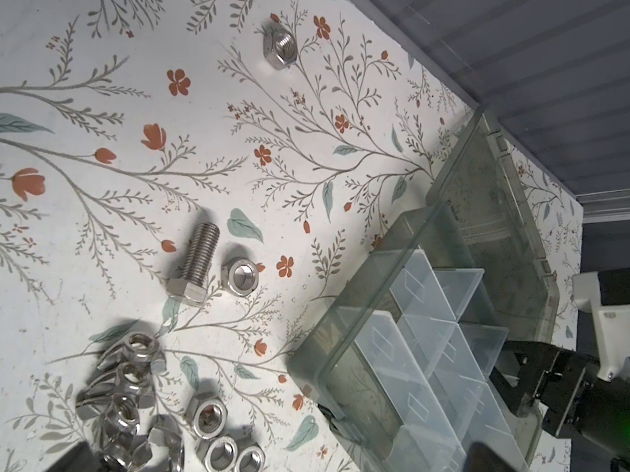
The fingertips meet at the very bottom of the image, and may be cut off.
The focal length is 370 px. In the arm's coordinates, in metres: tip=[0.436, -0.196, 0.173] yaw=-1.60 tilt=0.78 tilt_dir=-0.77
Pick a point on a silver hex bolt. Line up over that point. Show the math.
Silver hex bolt: pixel (194, 264)
Where the gripper would land: (130, 366)
Offset right in the image ≈ 0.034 m
Offset up in the image ≈ 0.056 m
Image right, in the arm's axes = (cos(yaw), sin(yaw)) = (cos(-1.60), sin(-1.60)) = (-0.029, -1.000)
Image up, in the arm's axes = (-sin(yaw), cos(yaw)) = (1.000, -0.029)
Move = offset right · image right + offset up · image up = 0.034 · (-0.029, -1.000) + 0.056 · (1.000, -0.029) = (0.055, -0.036) m
Goal = tip + move = (0.436, -0.196) + (0.055, -0.036) = (0.491, -0.232) m
Length of the move = √(0.055² + (-0.036)²) = 0.066 m
Already lined up (within 0.02 m)? 0.066 ≥ 0.02, so no
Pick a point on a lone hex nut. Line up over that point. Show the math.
Lone hex nut: pixel (278, 49)
Where the gripper would land: (130, 366)
Offset right in the image ≈ 0.097 m
Offset up in the image ≈ 0.209 m
Image right, in the arm's axes = (cos(yaw), sin(yaw)) = (cos(-1.60), sin(-1.60)) = (-0.029, -1.000)
Image up, in the arm's axes = (-sin(yaw), cos(yaw)) = (1.000, -0.029)
Move = offset right · image right + offset up · image up = 0.097 · (-0.029, -1.000) + 0.209 · (1.000, -0.029) = (0.206, -0.103) m
Goal = tip + move = (0.436, -0.196) + (0.206, -0.103) = (0.642, -0.299) m
Length of the move = √(0.206² + (-0.103)²) = 0.230 m
Already lined up (within 0.02 m)? 0.230 ≥ 0.02, so no
